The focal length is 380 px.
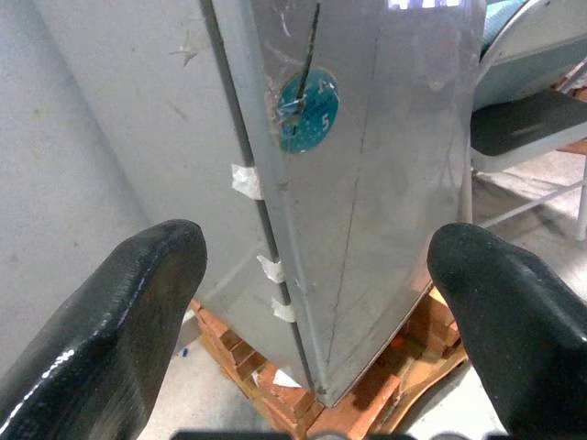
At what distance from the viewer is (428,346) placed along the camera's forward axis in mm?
848

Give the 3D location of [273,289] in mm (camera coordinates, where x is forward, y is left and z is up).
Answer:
(446, 27, -81)

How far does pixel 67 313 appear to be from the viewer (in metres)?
0.060

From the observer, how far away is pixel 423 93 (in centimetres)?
45.5

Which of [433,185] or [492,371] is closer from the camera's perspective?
[492,371]

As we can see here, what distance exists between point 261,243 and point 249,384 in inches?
20.73

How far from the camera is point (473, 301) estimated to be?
3.22 inches

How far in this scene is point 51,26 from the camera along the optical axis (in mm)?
493

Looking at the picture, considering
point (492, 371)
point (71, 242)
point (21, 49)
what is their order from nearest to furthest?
1. point (492, 371)
2. point (21, 49)
3. point (71, 242)

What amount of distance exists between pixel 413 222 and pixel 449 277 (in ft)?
1.660

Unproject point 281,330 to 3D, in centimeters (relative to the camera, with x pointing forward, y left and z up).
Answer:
(51.9, 2.1, -15.2)

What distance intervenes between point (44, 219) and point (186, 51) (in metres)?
0.538

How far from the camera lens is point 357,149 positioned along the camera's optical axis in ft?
1.273

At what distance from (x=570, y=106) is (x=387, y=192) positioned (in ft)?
2.324

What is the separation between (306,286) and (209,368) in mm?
610

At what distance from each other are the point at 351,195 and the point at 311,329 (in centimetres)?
17.6

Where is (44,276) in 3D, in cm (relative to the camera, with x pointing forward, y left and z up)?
(70.0, 47.3, -10.4)

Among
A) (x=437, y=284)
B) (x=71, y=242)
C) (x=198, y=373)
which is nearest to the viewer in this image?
(x=437, y=284)

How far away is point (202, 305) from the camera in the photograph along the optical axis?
0.814 m

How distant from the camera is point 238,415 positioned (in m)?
0.817

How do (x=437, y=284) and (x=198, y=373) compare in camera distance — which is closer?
(x=437, y=284)

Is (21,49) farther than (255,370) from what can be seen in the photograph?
No

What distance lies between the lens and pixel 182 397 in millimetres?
862
